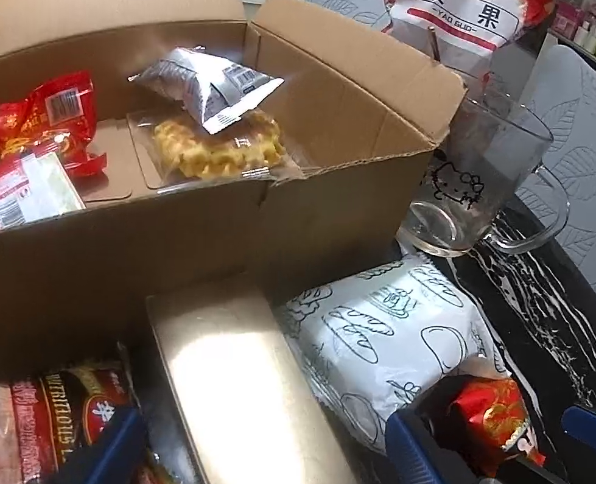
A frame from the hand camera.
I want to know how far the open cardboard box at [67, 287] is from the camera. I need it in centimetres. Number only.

10.7

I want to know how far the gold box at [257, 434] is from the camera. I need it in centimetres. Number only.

10.2

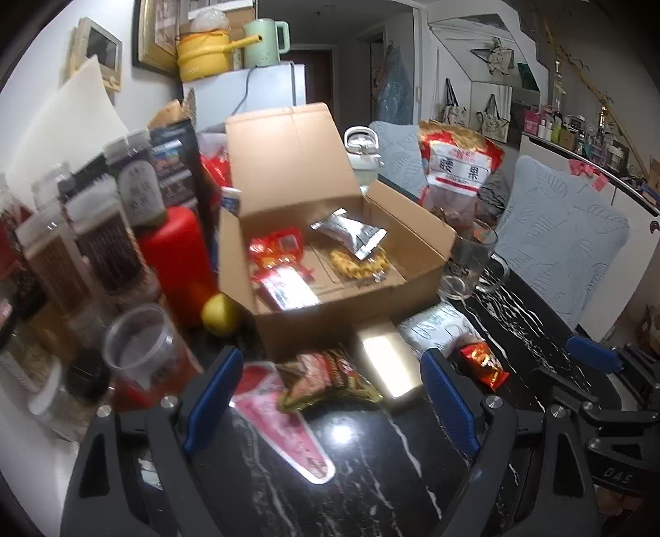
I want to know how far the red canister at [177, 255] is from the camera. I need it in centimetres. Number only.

25.8

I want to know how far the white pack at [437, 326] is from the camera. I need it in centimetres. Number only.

27.0

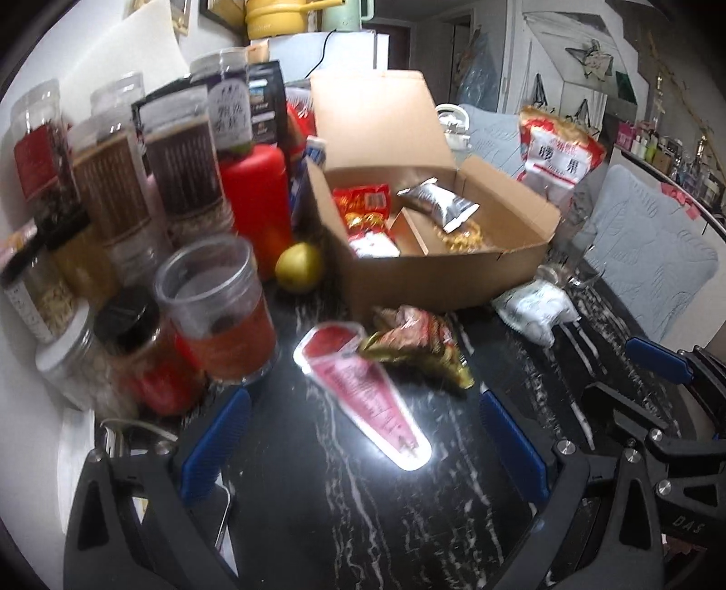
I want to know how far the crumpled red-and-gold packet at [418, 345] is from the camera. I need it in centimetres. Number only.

21.7

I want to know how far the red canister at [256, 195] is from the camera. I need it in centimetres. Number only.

24.9

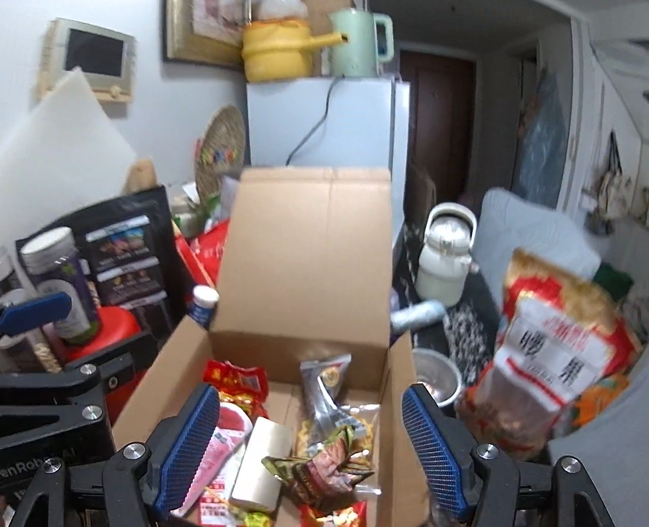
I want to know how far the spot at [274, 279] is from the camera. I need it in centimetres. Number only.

40.0

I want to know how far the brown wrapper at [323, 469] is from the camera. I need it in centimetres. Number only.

23.2

